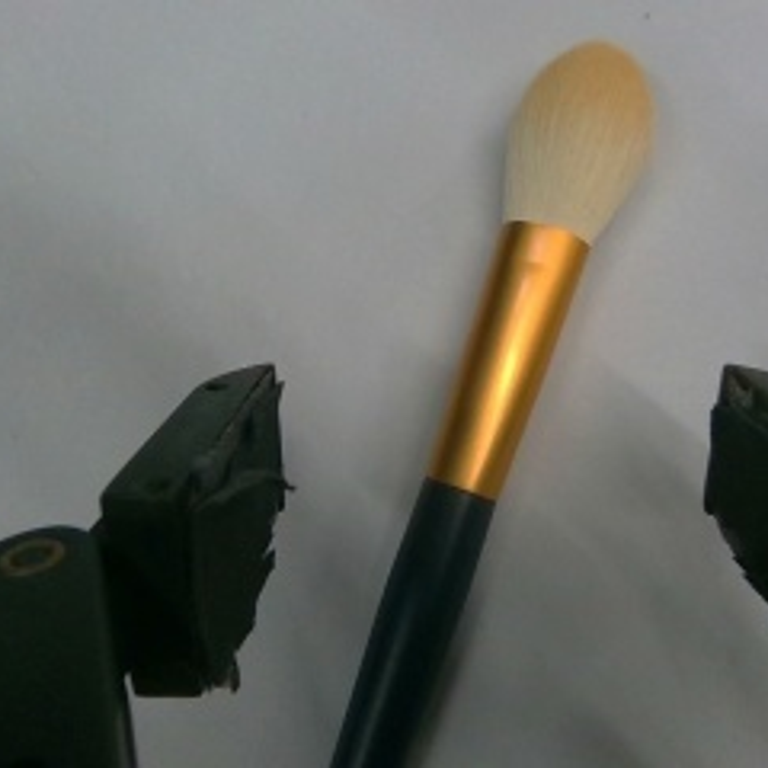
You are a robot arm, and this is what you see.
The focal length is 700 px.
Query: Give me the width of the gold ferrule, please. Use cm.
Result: 1.3
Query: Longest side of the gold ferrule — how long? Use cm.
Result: 4.5
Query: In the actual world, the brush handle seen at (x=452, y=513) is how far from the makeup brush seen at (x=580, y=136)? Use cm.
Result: 6.6
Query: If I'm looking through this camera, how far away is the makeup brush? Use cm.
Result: 11.7
